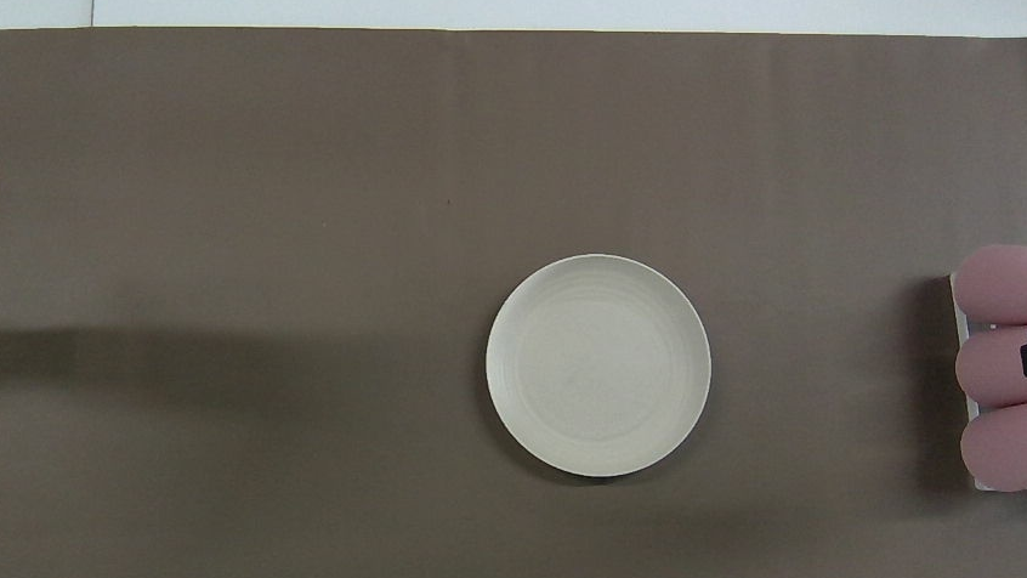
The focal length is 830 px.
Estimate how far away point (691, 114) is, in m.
0.890
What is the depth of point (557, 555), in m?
0.838
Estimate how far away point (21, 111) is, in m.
0.887
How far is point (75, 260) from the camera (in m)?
0.871
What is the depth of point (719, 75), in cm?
89.4
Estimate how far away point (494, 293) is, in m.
0.871
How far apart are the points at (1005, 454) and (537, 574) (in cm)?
43.8
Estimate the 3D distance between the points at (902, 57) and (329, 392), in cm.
70.8
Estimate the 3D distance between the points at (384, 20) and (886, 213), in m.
0.574
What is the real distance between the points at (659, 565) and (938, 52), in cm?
62.5
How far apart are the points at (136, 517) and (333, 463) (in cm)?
20.7
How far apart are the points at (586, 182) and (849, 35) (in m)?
0.326
